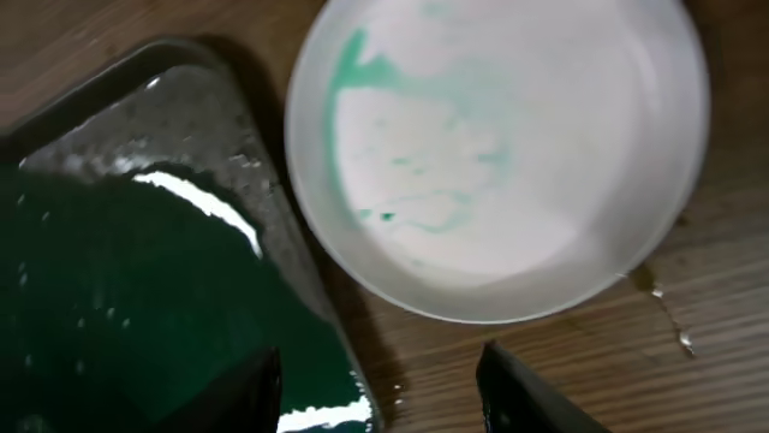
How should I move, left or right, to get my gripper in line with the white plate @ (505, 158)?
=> right
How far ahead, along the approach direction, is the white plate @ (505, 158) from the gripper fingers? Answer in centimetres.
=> 12.5 centimetres
